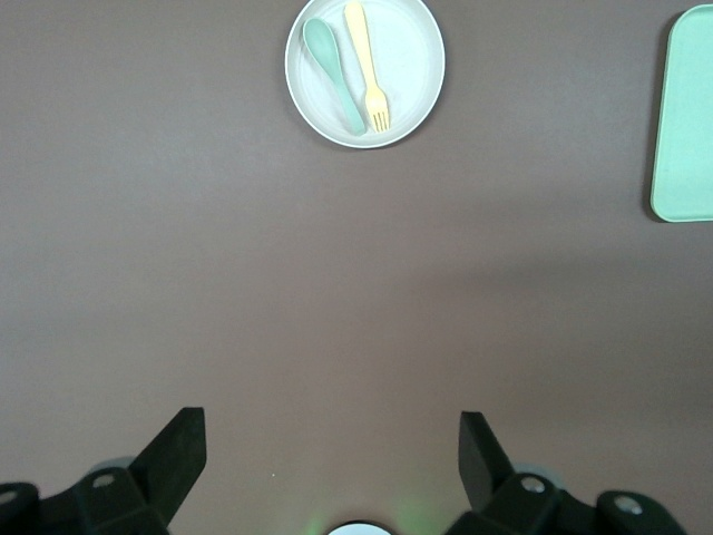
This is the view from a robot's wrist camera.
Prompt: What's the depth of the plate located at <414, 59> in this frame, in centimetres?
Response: 55.2 centimetres

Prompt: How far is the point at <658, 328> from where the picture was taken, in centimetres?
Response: 62.2 centimetres

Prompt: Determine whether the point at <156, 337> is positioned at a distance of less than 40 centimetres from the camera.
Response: nope

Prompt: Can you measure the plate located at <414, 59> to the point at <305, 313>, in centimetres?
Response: 37.1 centimetres

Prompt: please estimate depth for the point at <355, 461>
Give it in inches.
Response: 26.3 inches

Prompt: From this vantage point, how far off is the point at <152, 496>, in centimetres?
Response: 11.5 centimetres

